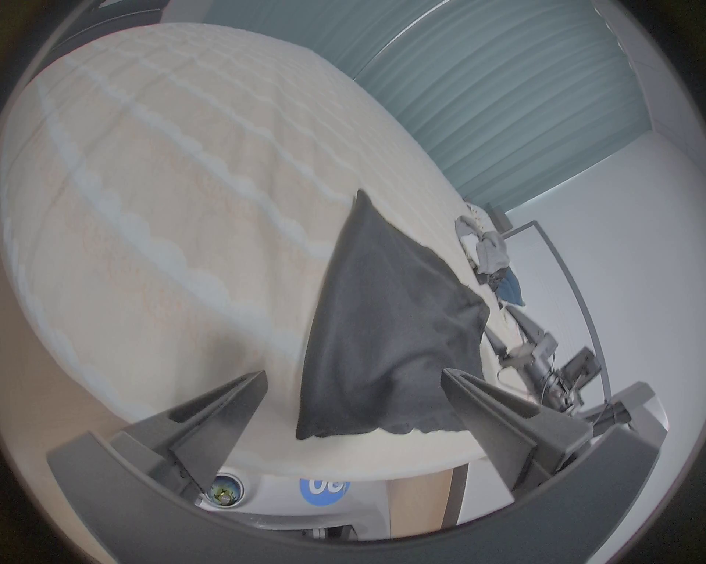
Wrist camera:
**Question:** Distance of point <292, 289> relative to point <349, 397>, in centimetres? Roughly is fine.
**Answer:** 8 centimetres

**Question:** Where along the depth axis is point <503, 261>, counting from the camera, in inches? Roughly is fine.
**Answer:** 19 inches

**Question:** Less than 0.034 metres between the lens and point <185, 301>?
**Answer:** no

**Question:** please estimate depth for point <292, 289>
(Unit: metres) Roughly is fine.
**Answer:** 0.12 metres

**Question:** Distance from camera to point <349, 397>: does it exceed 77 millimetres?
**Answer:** yes

